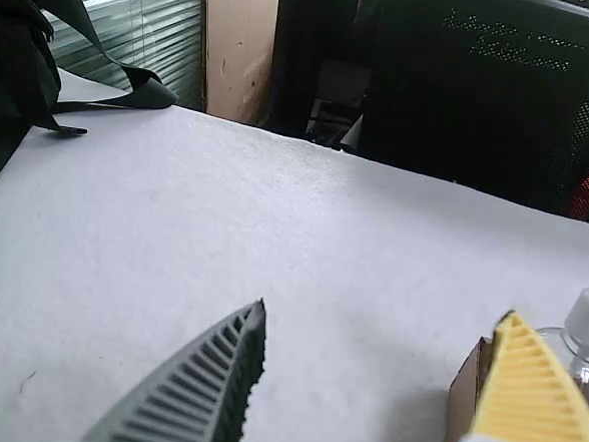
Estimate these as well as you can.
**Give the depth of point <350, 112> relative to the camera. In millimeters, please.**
1917 mm.

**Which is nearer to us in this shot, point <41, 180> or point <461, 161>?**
Point <41, 180>.

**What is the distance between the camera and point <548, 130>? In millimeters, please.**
535 mm.

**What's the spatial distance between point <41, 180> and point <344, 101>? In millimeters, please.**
1654 mm.

